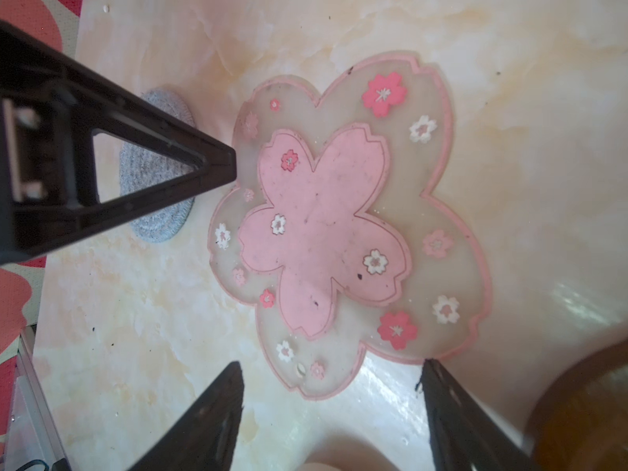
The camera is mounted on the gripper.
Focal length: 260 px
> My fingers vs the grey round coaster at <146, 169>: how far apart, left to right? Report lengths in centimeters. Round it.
left: 14
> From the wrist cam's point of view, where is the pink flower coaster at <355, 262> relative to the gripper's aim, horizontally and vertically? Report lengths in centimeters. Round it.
right: 1; up: 2
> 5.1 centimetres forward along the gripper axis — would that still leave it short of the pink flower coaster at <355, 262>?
No.
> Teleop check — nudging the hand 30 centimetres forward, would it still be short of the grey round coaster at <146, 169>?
No.
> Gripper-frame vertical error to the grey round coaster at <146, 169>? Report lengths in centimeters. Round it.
up: 3
